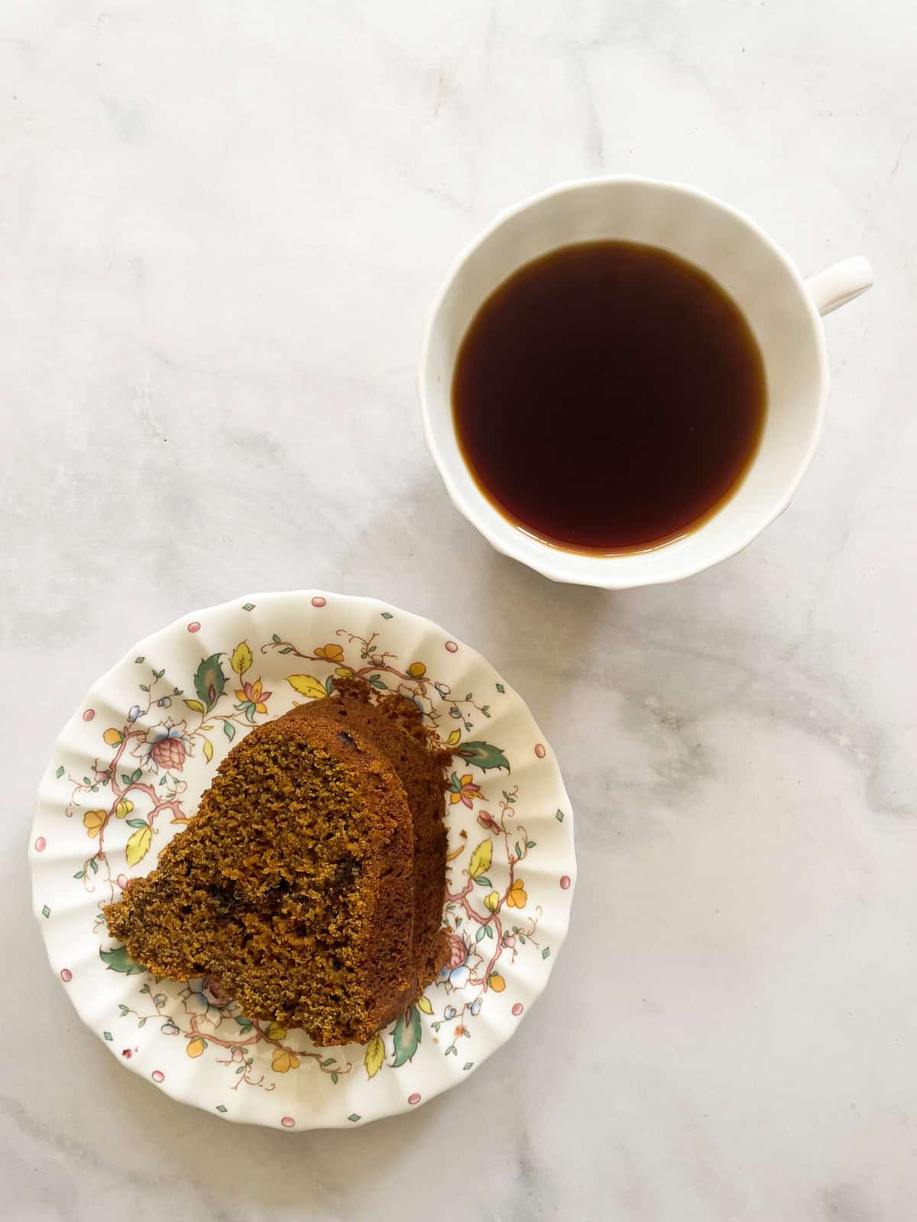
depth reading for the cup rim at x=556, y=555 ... 0.35 metres
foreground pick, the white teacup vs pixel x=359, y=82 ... the white teacup
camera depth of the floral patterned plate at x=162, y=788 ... 0.38 metres
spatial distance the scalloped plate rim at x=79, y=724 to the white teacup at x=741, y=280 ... 0.21 metres
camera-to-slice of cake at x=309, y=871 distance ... 0.35 metres
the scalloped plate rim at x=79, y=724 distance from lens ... 0.37 metres
